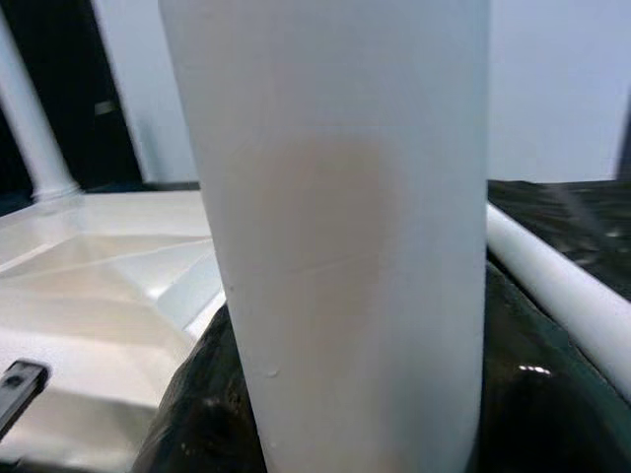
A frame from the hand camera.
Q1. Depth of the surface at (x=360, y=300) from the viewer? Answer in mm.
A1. 50 mm.

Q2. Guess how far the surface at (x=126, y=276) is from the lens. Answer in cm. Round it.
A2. 33 cm.

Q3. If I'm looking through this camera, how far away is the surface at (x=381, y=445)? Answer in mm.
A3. 55 mm.

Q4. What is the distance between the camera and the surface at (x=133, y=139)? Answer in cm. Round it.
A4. 79 cm.

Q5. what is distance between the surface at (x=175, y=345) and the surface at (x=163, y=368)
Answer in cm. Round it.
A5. 2 cm.

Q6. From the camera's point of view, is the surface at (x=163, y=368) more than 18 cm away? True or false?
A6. True.

